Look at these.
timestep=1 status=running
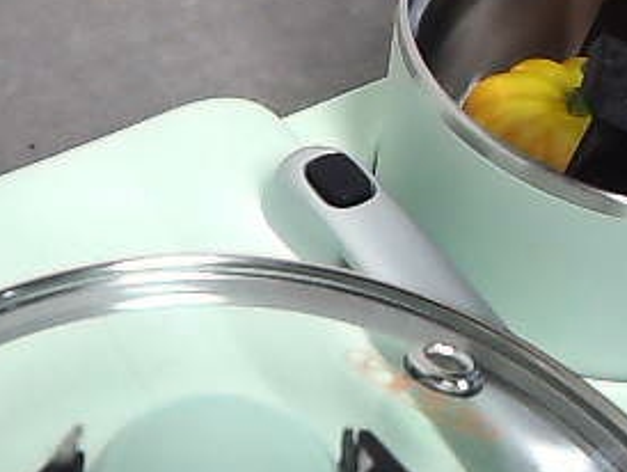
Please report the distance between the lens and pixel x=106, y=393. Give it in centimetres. 17.3 centimetres from the camera.
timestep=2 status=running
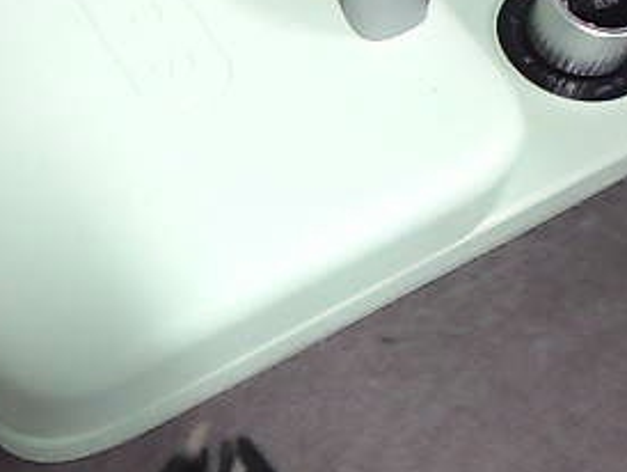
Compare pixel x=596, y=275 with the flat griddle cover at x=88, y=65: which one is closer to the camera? The flat griddle cover at x=88, y=65 is closer to the camera.
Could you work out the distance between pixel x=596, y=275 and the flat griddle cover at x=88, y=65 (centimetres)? 19.6 centimetres or so.
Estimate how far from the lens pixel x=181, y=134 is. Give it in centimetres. About 26.8 centimetres from the camera.
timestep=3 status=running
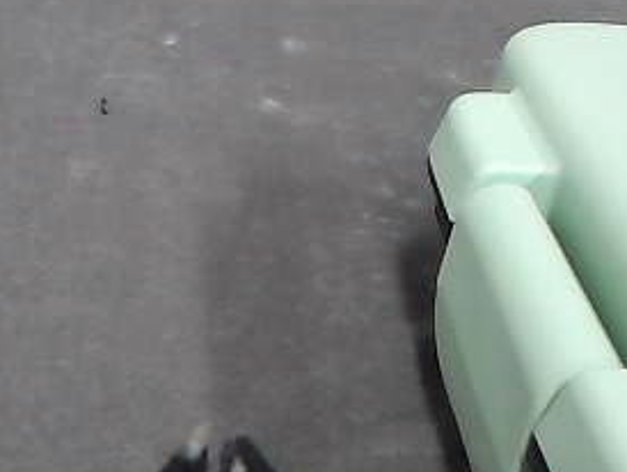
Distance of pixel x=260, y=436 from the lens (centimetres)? That's 29.6 centimetres.
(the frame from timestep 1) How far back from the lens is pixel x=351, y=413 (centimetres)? I'd say 18.1 centimetres.
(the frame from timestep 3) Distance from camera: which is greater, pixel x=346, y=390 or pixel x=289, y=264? Pixel x=289, y=264 is deeper.
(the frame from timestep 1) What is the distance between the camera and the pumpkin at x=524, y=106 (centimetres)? Its depth is about 35.7 centimetres.
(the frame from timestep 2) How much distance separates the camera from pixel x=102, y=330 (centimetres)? Approximately 24.4 centimetres.
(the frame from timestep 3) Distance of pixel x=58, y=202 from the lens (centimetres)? Approximately 38.4 centimetres.
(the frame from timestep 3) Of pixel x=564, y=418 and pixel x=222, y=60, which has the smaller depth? Pixel x=564, y=418 is in front.
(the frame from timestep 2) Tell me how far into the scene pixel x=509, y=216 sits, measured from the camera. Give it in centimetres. The camera is 30.9 centimetres from pixel x=509, y=216.
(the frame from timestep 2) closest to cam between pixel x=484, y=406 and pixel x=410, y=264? Pixel x=410, y=264 sits closer.
